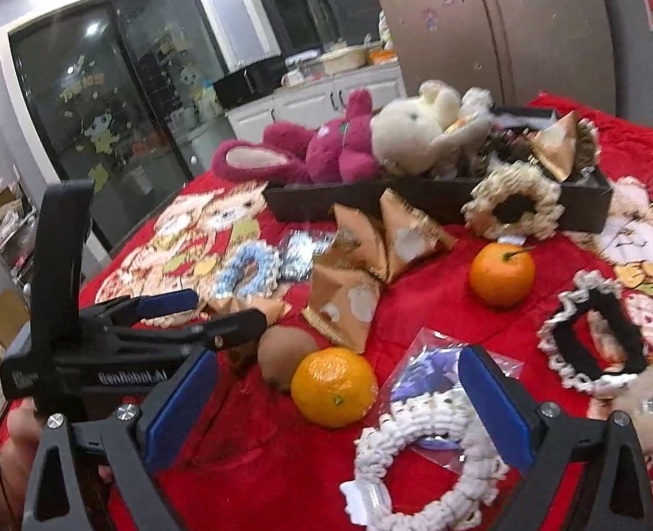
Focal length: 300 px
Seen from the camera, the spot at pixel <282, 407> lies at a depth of 15.0 cm.
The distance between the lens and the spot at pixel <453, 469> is 9.6 cm.
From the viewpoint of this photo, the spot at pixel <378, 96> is 141.9 cm away.
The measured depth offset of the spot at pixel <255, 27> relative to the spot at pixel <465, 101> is 140.8 cm.
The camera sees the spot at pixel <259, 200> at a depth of 37.6 cm.
